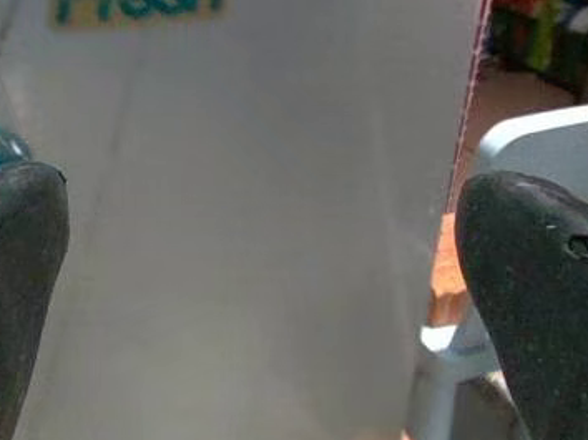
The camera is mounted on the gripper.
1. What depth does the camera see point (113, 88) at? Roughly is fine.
399 mm.
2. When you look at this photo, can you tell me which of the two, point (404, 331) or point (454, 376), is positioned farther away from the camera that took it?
Point (454, 376).
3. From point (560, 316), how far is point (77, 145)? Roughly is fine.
368 mm.
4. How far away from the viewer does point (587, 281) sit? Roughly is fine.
76 mm.
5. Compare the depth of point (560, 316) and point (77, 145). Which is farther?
Point (77, 145).
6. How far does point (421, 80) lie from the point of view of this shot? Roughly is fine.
521 mm.
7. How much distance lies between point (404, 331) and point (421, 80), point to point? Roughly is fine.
255 mm.
